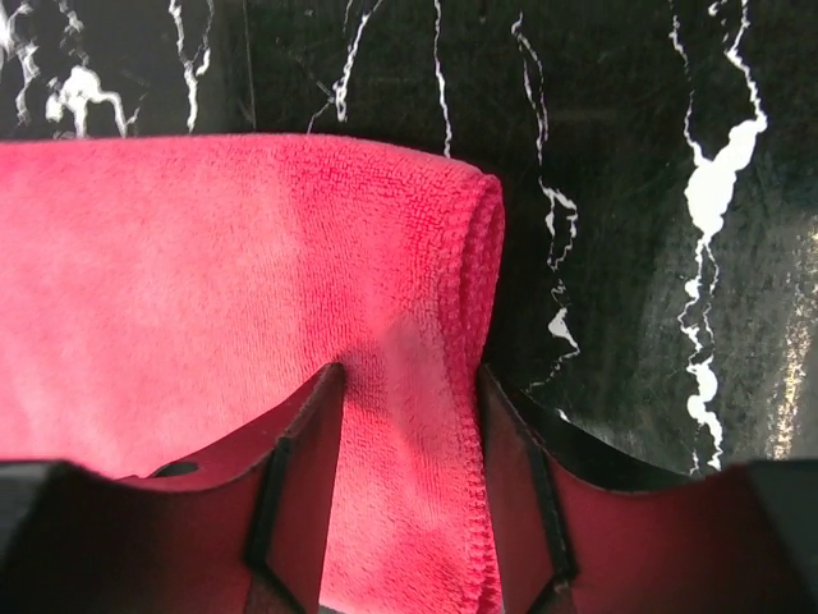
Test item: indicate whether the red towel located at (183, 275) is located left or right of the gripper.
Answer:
left
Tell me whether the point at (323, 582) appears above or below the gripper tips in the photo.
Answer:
below
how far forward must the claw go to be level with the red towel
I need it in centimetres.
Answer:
2.5
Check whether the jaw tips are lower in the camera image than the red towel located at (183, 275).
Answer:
yes
